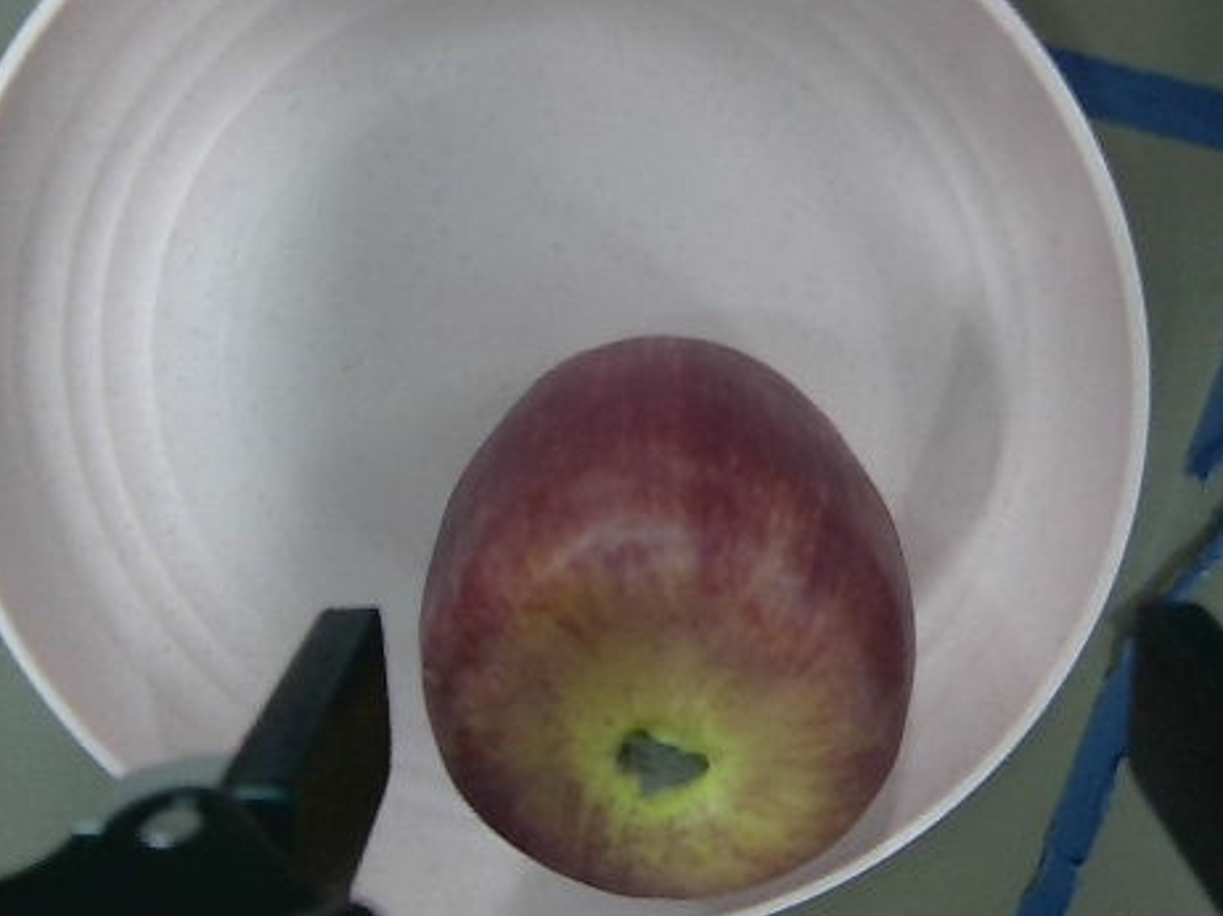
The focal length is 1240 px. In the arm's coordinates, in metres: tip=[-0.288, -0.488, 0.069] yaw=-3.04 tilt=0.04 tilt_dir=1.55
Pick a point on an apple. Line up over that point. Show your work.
Apple: at (671, 607)
Going straight down, the gripper lands at: (754, 640)
Error right in the picture ~ -0.011 m
Error up in the picture ~ 0.005 m
Picture right, in the arm's axes = (cos(yaw), sin(yaw)) = (cos(-3.04), sin(-3.04)) = (-0.995, -0.101)
Picture up, in the arm's axes = (-sin(yaw), cos(yaw)) = (0.101, -0.995)
Move = error right * picture right + error up * picture up = -0.011 * (-0.995, -0.101) + 0.005 * (0.101, -0.995) = (0.011, -0.004) m
Target = tip + move = (-0.288, -0.488) + (0.011, -0.004) = (-0.277, -0.492) m
Length of the move = sqrt(0.011**2 + (-0.004)**2) = 0.012 m
Lined up before the move (within 0.02 m)? 0.012 < 0.02, so yes
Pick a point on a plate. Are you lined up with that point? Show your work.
Plate: at (475, 78)
Going straight down, the gripper lands at: (754, 640)
Error right in the picture ~ -0.044 m
Error up in the picture ~ 0.069 m
Picture right, in the arm's axes = (cos(yaw), sin(yaw)) = (cos(-3.04), sin(-3.04)) = (-0.995, -0.101)
Picture up, in the arm's axes = (-sin(yaw), cos(yaw)) = (0.101, -0.995)
Move = error right * picture right + error up * picture up = -0.044 * (-0.995, -0.101) + 0.069 * (0.101, -0.995) = (0.051, -0.064) m
Target = tip + move = (-0.288, -0.488) + (0.051, -0.064) = (-0.237, -0.552) m
Length of the move = sqrt(0.051**2 + (-0.064)**2) = 0.082 m
Lined up (within 0.02 m)? 0.082 >= 0.02, so no
